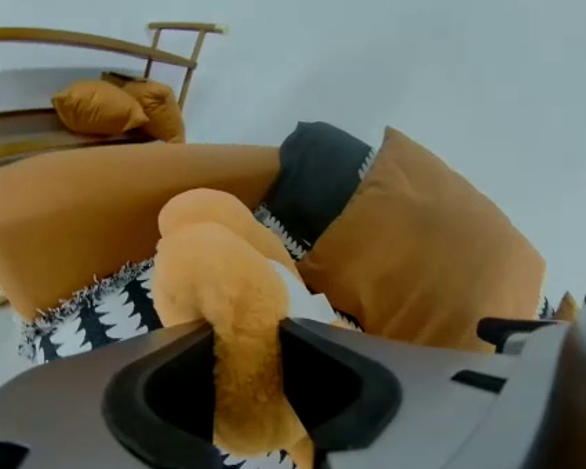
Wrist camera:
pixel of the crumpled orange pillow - [116, 109]
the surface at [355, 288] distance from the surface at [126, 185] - 14.3 inches
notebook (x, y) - not found
